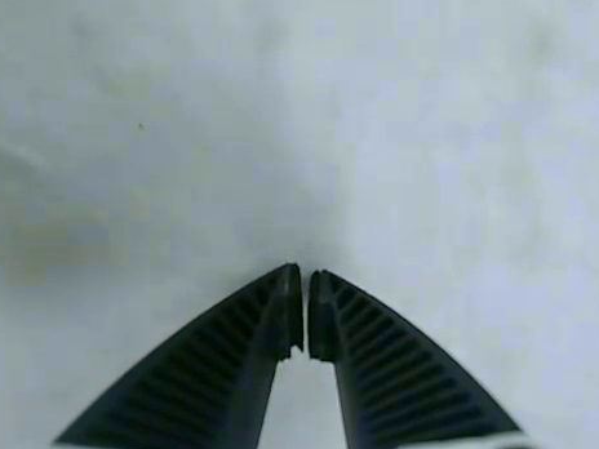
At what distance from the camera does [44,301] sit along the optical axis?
0.135m

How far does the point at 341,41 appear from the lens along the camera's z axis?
4.24 inches

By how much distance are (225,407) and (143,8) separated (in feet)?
0.235

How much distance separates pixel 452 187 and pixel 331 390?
0.056 m

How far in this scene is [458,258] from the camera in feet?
0.406

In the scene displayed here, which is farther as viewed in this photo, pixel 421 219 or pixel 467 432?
pixel 421 219

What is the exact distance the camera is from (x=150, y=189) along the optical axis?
0.122m

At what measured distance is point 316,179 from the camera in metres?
0.119

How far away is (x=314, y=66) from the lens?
0.361ft

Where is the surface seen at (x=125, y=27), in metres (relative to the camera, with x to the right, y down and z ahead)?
(-0.032, -0.037, 0.109)

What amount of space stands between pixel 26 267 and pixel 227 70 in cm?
6.3

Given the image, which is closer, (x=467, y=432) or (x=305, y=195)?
(x=467, y=432)

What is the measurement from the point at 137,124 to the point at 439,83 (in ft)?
0.196

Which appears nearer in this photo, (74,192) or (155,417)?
(155,417)

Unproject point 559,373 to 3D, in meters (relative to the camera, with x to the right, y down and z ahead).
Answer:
(0.060, 0.034, 0.133)

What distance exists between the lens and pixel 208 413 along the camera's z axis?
0.091 metres

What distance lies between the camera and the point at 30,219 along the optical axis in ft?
0.414

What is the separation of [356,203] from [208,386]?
1.87 inches

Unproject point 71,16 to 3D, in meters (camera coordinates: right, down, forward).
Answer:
(-0.042, -0.038, 0.109)

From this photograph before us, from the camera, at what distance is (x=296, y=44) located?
10.8 centimetres

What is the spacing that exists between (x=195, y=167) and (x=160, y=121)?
0.011m
